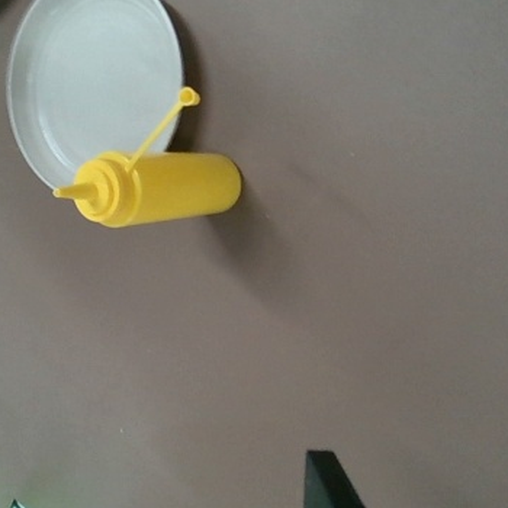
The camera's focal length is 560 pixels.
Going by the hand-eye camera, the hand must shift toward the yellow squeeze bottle up.
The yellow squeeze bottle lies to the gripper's left.
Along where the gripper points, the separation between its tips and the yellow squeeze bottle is 174 millimetres.
